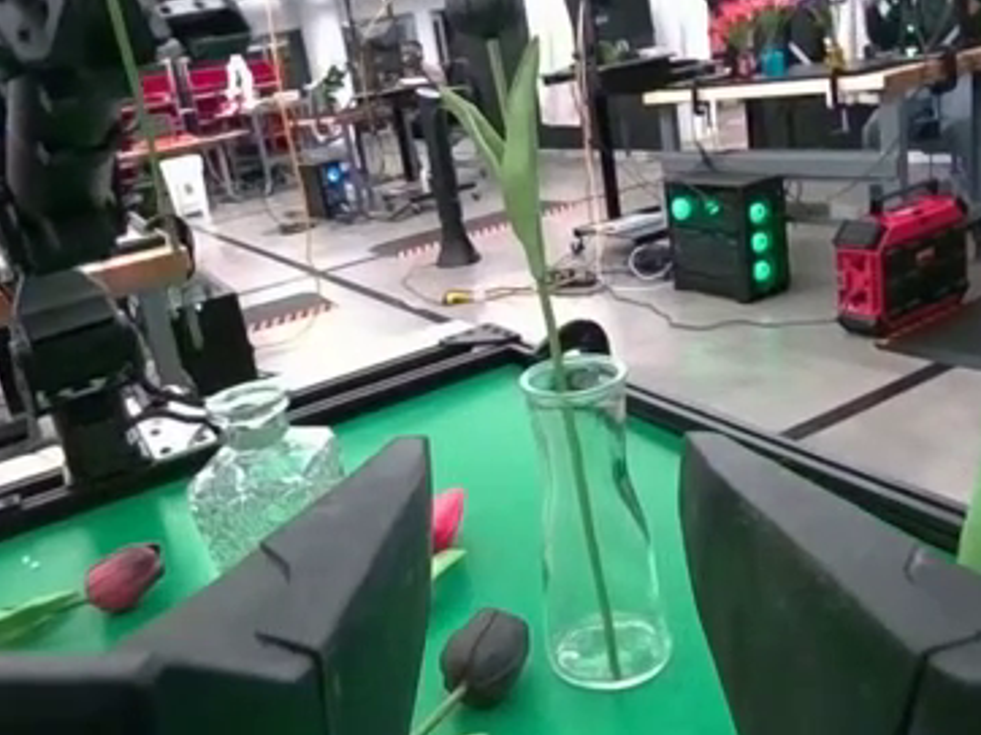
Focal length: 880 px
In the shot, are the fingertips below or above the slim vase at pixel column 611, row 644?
Above.
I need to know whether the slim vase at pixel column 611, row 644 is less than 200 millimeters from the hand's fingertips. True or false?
False.
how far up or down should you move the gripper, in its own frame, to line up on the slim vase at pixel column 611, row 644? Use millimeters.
211 millimeters down.
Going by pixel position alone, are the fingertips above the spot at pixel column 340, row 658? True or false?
True.
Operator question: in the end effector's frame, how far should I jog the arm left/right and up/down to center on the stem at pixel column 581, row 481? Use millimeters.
38 millimeters right, 136 millimeters down.
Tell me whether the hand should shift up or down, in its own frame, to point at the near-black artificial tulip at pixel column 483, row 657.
Down.
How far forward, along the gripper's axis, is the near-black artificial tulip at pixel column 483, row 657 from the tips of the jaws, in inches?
About 8.5 inches.
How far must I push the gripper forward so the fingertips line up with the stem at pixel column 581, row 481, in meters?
About 0.232 meters.
